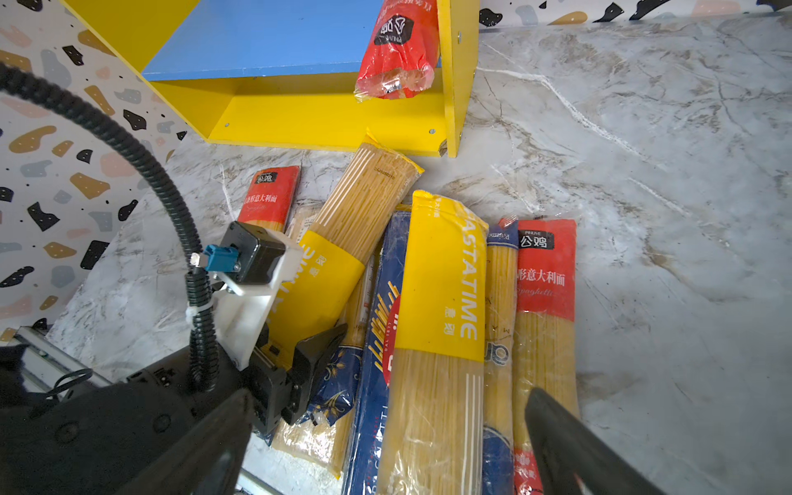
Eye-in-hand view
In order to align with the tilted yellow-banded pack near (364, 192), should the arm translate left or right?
left
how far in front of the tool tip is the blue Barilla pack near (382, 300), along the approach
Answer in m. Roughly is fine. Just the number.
0.17
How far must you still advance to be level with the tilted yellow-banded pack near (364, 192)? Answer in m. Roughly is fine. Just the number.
0.25
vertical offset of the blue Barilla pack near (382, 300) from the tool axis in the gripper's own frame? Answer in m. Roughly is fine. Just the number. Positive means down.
0.09
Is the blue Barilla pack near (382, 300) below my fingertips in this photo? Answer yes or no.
no
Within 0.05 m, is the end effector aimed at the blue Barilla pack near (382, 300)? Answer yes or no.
no
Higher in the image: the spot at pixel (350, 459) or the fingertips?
the fingertips
